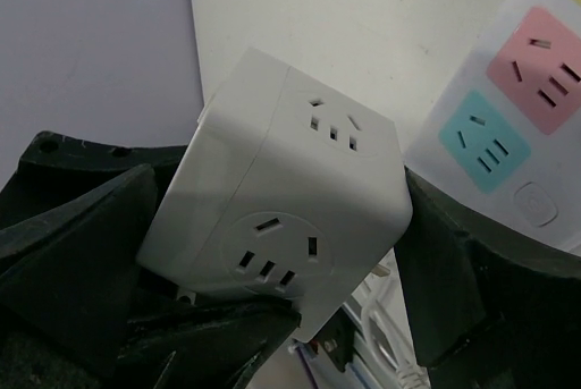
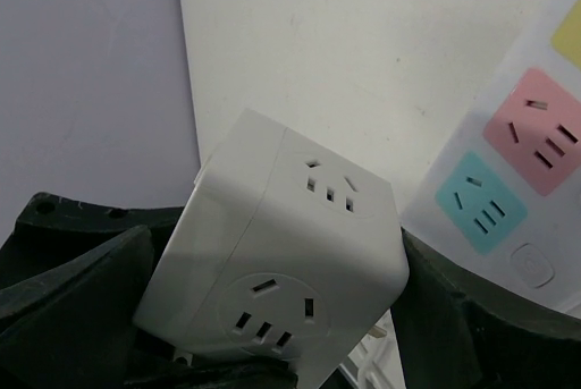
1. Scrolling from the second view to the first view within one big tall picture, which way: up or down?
down
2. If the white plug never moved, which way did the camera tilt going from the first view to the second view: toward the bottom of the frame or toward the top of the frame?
toward the top of the frame
